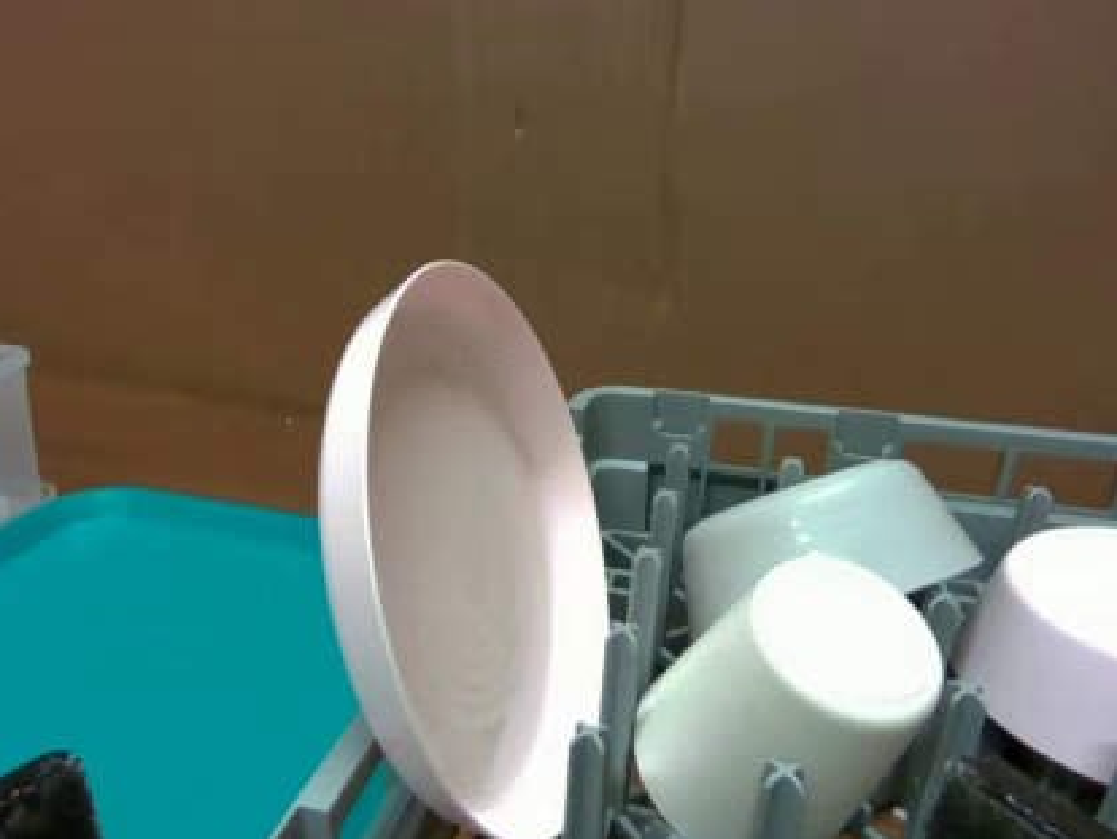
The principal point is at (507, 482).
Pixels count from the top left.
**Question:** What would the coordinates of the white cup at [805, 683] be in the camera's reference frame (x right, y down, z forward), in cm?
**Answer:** (7.8, 5.3, 22.9)

